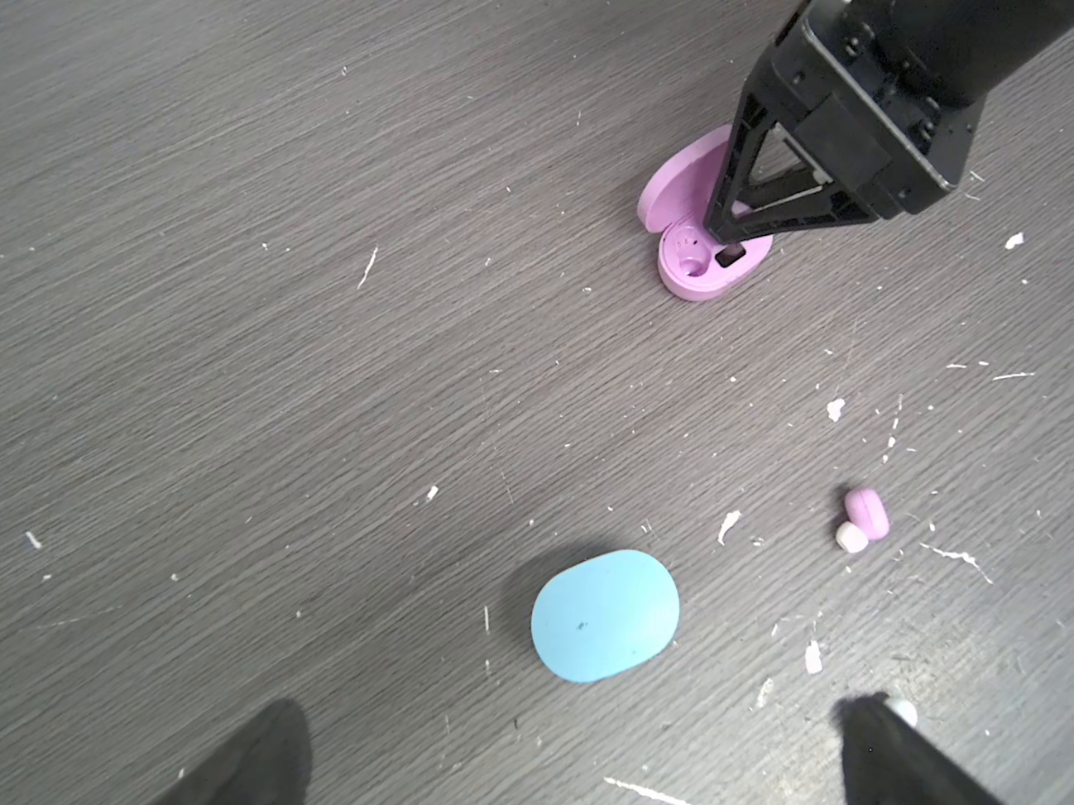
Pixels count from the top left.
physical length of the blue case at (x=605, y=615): 58 millimeters
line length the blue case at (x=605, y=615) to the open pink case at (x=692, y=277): 151 millimeters
